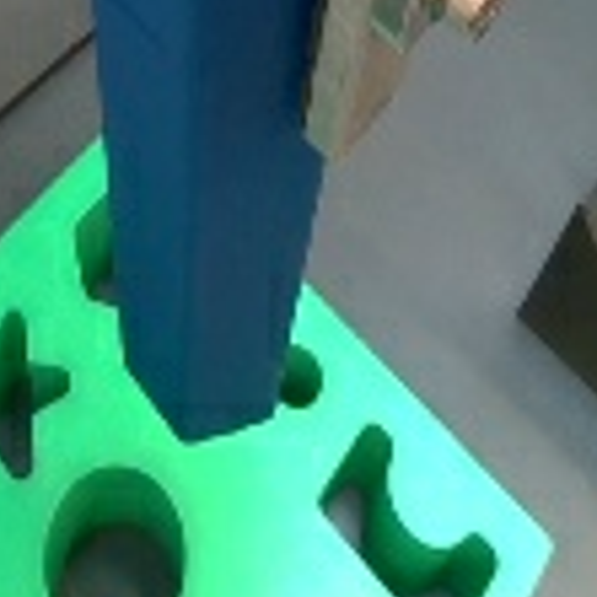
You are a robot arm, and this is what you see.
### the point at column 481, row 250 or the point at column 443, row 556 nearer to camera
the point at column 443, row 556

### How much distance separates the camera from the point at column 406, row 475? I need it in inches.
14 inches

### I want to know how far the point at column 475, row 524 is from the point at column 481, row 250. I need it in inches.
6 inches

### What's the depth to the point at column 475, row 524? I need it in inches.
14 inches

### Tell me if the point at column 77, row 449 is nearer to the camera than 6 inches.
nope

